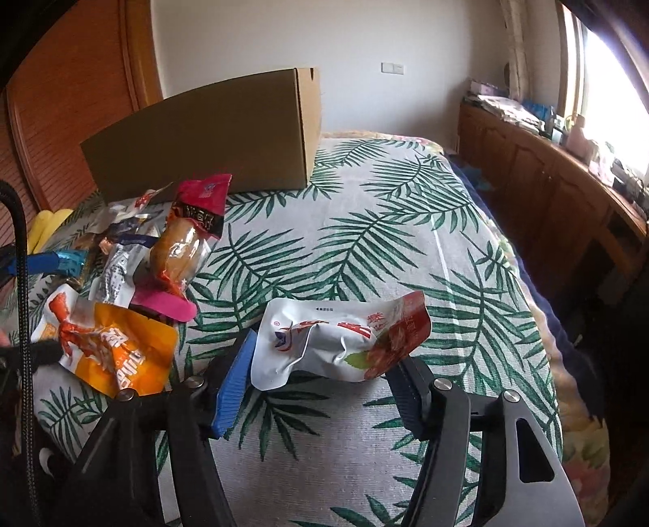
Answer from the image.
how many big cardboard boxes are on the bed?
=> just one
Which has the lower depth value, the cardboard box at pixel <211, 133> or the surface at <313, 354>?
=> the surface at <313, 354>
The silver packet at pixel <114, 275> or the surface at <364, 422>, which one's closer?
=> the surface at <364, 422>
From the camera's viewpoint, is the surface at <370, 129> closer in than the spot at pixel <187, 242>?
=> nope
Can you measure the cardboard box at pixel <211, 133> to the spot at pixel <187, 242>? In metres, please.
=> 0.120 meters
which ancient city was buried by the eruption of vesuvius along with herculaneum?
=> pompeii
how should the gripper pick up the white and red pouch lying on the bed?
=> close gently around its middle so the soft pouch doesn't get squashed or burst.
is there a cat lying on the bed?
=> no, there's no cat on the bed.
